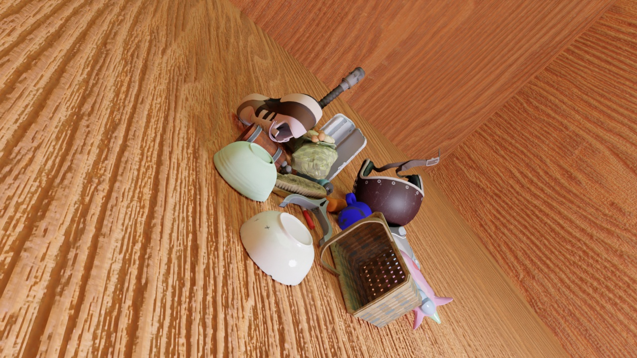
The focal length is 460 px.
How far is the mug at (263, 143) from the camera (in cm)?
112.7
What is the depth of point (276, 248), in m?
0.812
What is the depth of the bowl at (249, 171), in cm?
99.6
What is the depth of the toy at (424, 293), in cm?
114.1
